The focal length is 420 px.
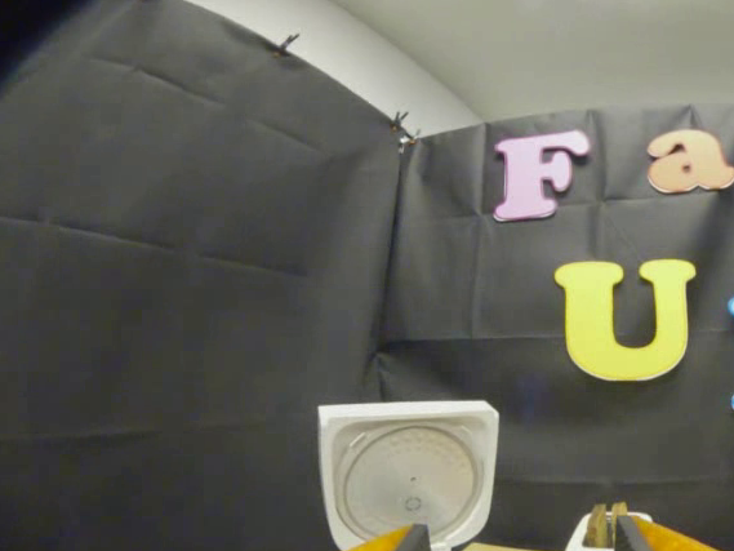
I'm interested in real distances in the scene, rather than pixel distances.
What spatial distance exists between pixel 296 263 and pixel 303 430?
491 millimetres

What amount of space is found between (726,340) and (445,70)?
113.97 inches

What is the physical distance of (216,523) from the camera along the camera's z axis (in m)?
0.749

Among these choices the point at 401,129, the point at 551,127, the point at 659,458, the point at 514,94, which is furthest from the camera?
the point at 514,94

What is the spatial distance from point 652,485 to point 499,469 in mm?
380

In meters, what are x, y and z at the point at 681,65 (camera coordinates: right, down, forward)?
(1.715, -1.670, 1.732)

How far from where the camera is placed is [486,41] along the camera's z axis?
7.742ft

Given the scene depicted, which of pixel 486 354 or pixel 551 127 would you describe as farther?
pixel 551 127

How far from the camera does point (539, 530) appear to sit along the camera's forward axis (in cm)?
74.7

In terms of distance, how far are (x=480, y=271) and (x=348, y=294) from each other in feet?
1.283

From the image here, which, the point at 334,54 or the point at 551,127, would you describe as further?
the point at 334,54

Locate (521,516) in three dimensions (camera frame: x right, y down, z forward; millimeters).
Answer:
(337, 666, 787)

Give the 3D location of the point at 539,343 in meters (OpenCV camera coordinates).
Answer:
(0.416, 0.186, 0.918)

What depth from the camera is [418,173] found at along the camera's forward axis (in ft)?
4.743

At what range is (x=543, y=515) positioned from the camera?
755mm

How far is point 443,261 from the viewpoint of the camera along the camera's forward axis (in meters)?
1.210

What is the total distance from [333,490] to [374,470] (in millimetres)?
65

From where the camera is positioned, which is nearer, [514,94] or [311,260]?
[311,260]

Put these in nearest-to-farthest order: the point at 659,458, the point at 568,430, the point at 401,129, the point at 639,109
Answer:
the point at 659,458, the point at 568,430, the point at 639,109, the point at 401,129

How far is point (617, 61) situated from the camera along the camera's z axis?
201.8cm

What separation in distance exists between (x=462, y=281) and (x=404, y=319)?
0.217m

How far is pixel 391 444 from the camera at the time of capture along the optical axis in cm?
49.4

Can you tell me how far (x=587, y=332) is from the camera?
0.845 meters
